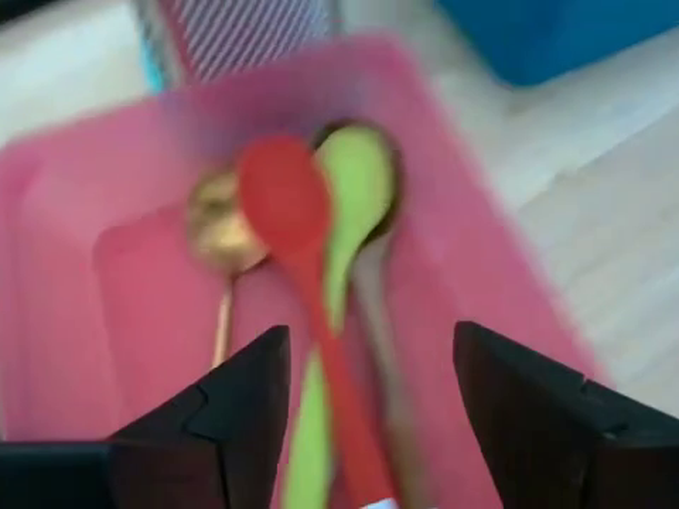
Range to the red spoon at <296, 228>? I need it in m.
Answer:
Roughly 0.202 meters.
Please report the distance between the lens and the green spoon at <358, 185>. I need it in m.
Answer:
Roughly 0.212 meters.
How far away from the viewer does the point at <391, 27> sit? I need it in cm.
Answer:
Roughly 29.2 centimeters.
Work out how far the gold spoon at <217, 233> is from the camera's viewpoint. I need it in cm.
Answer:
Roughly 22.1 centimeters.
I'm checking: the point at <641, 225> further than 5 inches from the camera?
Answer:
Yes.
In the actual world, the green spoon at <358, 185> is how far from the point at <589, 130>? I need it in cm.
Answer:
Roughly 14.0 centimeters.
